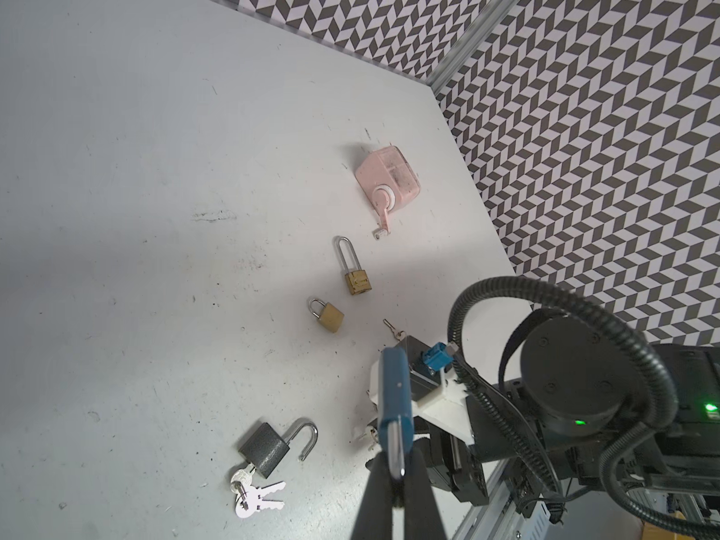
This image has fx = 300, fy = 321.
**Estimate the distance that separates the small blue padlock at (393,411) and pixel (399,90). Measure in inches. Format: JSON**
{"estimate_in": 28}

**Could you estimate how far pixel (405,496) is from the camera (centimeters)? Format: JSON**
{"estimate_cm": 7}

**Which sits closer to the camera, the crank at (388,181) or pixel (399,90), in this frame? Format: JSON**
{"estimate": "crank at (388,181)"}

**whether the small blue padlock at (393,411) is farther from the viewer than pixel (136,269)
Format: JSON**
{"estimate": false}

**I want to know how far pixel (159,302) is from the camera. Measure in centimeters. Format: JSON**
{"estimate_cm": 27}

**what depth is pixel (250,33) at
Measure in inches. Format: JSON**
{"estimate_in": 18}

